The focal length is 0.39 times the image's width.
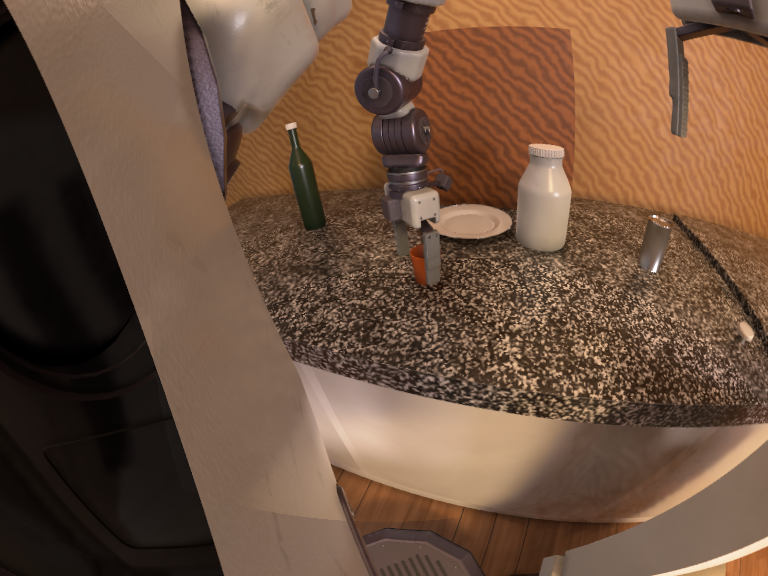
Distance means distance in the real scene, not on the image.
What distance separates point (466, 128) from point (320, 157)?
652 millimetres

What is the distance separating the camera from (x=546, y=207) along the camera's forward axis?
519 millimetres

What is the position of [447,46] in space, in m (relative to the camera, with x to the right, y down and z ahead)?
(0.164, -0.625, 0.581)

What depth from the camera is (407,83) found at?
318 millimetres

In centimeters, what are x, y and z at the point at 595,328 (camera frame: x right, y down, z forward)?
(33.2, 6.4, 38.3)

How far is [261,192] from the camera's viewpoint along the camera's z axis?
136.3 cm

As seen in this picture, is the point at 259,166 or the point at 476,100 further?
the point at 259,166

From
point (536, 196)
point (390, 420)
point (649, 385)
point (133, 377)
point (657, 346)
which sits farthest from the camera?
point (390, 420)

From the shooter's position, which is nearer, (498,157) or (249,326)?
(249,326)

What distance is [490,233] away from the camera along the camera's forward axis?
2.117 ft

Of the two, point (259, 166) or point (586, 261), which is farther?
point (259, 166)

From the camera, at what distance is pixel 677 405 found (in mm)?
236

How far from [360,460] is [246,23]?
1086 millimetres

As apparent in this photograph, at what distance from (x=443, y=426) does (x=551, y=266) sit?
389 mm

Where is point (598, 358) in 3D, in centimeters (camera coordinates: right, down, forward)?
(30.4, 10.0, 33.8)

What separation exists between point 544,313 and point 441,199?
0.534m

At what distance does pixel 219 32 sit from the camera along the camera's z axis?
0.225 feet

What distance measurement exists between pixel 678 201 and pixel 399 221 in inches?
39.65

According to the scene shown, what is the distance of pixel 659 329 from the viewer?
0.342 meters

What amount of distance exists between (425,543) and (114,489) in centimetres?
88.6

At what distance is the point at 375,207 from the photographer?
3.067 ft

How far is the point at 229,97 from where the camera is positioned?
0.295 feet

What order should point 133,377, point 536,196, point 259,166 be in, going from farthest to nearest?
point 259,166, point 536,196, point 133,377
